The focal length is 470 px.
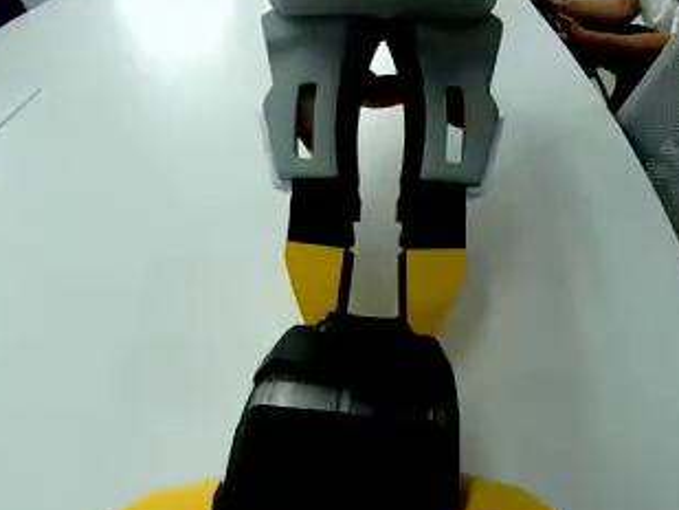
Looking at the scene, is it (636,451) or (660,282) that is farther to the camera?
(660,282)

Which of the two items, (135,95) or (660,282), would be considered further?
(135,95)

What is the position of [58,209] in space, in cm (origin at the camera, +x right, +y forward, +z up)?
(-19.1, 27.4, 3.2)

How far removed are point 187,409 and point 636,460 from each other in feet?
0.603

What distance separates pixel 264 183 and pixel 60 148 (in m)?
0.205

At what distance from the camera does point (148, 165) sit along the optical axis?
0.298m

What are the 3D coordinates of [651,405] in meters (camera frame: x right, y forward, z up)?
(0.135, 0.160, -0.064)

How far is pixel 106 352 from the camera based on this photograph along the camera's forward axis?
0.194m

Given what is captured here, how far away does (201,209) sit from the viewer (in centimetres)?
26.1

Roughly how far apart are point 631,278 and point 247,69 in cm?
35.9

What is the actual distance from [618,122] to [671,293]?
18.9cm

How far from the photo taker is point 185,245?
240 millimetres

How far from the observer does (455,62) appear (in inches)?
5.93

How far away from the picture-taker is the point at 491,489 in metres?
0.097

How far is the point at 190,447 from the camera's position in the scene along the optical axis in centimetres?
16.3

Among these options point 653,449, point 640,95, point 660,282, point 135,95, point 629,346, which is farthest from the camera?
point 135,95

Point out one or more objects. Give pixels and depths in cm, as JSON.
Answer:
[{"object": "case", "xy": [339, 493], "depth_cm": 8.1}]

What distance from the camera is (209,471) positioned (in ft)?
0.511
